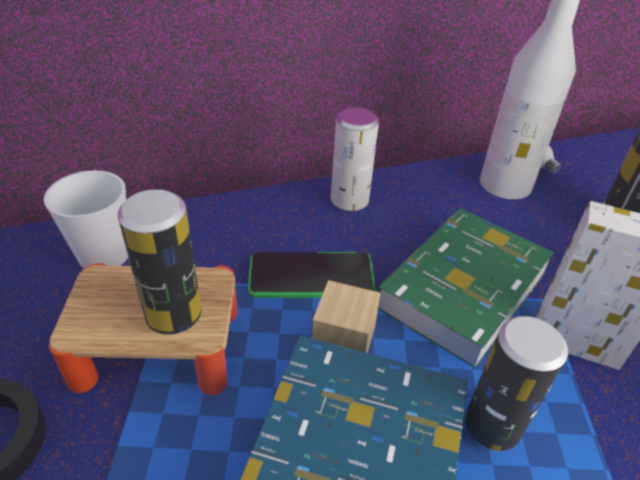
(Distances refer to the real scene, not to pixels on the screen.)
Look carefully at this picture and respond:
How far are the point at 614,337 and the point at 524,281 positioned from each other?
4.19 inches

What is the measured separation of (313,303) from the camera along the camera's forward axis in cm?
62.9

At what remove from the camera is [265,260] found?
66.7 centimetres

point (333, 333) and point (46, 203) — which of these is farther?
point (46, 203)

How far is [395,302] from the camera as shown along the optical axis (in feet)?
1.981

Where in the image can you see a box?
[598,287]

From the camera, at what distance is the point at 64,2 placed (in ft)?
2.285

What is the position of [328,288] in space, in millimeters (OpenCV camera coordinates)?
(9, 50, 572)

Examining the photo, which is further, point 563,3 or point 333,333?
point 563,3

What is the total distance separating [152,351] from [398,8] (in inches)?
24.84

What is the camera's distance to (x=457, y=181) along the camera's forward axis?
824 millimetres

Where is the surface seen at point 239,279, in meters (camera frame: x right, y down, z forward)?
(-0.096, 0.047, 0.657)

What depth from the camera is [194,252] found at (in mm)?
688

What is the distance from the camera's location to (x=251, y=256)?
26.46 inches

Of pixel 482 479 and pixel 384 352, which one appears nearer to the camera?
pixel 482 479

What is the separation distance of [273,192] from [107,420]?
38.3 centimetres

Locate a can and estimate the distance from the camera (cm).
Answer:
(161, 260), 44.5 cm

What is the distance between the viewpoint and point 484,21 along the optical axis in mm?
904

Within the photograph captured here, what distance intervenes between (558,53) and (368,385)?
46.4 centimetres
